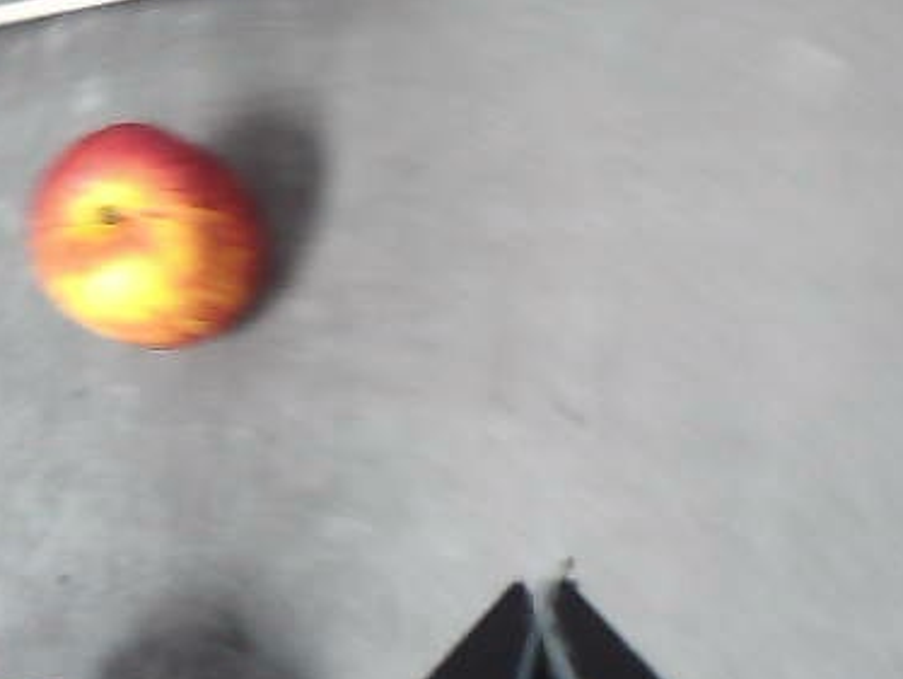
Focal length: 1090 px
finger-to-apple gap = 10.5 in.
